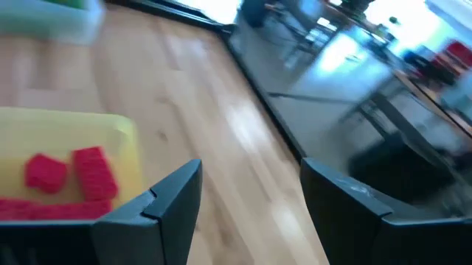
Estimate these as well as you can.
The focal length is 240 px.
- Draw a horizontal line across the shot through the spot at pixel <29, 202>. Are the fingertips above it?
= yes
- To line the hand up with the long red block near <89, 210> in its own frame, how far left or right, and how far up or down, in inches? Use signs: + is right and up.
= [-6.1, -4.0]
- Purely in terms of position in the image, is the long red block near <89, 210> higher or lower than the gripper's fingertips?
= lower
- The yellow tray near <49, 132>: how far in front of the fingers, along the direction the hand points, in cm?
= 13.9
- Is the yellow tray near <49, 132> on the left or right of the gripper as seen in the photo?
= left
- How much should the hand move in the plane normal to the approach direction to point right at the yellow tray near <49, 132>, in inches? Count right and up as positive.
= [-8.1, -1.3]
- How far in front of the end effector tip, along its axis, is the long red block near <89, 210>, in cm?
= 10.0
